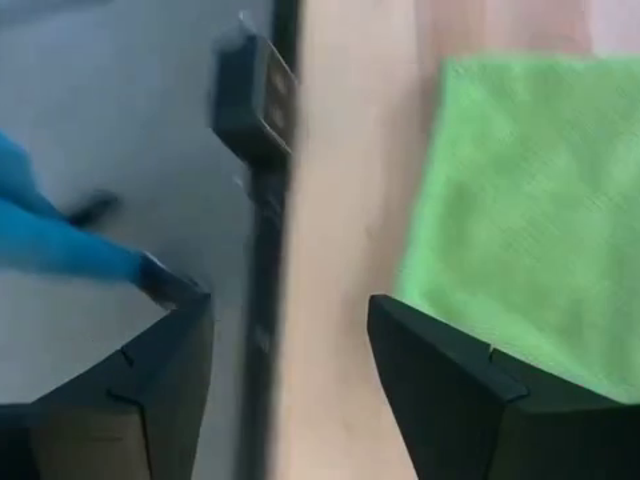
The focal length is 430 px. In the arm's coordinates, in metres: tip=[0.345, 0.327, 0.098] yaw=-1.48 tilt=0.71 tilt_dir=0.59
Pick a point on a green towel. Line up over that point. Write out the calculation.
Green towel: pixel (547, 262)
Spot straight below the gripper: (368, 328)
Error right in the picture ≈ 0.076 m
Error up in the picture ≈ 0.026 m
Picture right, in the arm's axes = (cos(yaw), sin(yaw)) = (cos(-1.48), sin(-1.48)) = (0.091, -0.996)
Picture up, in the arm's axes = (-sin(yaw), cos(yaw)) = (0.996, 0.091)
Move = error right × picture right + error up × picture up = 0.076 × (0.091, -0.996) + 0.026 × (0.996, 0.091) = (0.033, -0.073) m
Target = tip + move = (0.345, 0.327) + (0.033, -0.073) = (0.378, 0.254) m
Length of the move = √(0.033² + (-0.073)²) = 0.080 m
Already lined up (within 0.02 m)? 0.080 ≥ 0.02, so no
